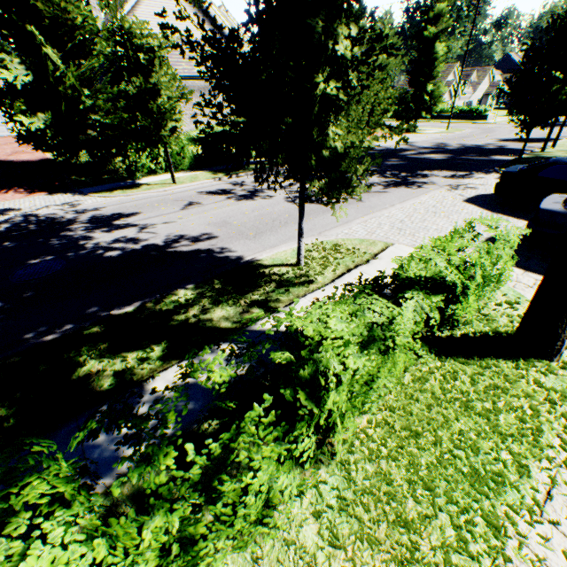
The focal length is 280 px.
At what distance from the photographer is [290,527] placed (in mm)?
2736

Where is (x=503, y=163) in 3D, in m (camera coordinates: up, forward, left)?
(6.77, 15.99, -12.42)

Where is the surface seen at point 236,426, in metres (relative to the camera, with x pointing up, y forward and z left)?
(-1.76, 3.49, 0.57)

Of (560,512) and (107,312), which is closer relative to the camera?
(560,512)

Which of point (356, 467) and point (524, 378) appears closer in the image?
point (356, 467)

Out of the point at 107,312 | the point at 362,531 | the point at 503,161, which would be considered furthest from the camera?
the point at 503,161

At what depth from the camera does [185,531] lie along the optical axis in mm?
2213

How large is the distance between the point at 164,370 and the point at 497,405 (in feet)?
15.2

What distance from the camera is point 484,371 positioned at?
4.15 metres

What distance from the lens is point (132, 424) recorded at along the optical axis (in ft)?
7.14

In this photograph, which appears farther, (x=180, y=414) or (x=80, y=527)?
(x=180, y=414)

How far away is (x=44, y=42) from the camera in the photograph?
39.9 feet

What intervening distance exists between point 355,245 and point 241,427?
6343mm

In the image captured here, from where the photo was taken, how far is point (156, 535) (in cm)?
170

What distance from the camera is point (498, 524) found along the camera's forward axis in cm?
267

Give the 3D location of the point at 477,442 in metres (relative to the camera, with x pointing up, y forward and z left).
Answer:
(-1.85, 3.30, -2.25)

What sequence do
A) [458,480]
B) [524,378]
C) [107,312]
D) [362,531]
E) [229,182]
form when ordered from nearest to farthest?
1. [362,531]
2. [458,480]
3. [524,378]
4. [107,312]
5. [229,182]

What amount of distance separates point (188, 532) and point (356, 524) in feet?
5.24

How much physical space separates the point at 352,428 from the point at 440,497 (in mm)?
1048

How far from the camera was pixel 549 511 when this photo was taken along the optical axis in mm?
2783

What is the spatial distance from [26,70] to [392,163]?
18.4m

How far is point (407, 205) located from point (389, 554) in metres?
10.4

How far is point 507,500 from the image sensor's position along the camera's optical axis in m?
2.84
